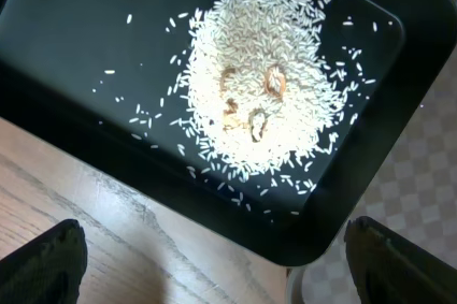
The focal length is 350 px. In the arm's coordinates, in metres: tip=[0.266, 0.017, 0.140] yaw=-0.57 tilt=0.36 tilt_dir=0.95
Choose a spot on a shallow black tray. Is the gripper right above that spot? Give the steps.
Shallow black tray: at (20, 58)
Where the gripper would land: (208, 140)
Gap right in the picture ≈ -0.130 m
Gap up in the picture ≈ 0.056 m
Picture right, in the arm's axes = (cos(yaw), sin(yaw)) = (cos(-0.57), sin(-0.57)) = (0.842, -0.540)
Picture up, in the arm's axes = (-sin(yaw), cos(yaw)) = (0.540, 0.842)
Move = gap right × picture right + gap up × picture up = -0.130 × (0.842, -0.540) + 0.056 × (0.540, 0.842) = (-0.079, 0.117) m
Target = tip + move = (0.266, 0.017) + (-0.079, 0.117) = (0.187, 0.134) m
Length of the move = √((-0.079)² + 0.117²) = 0.141 m
Lined up (within 0.02 m)? 0.141 ≥ 0.02, so no
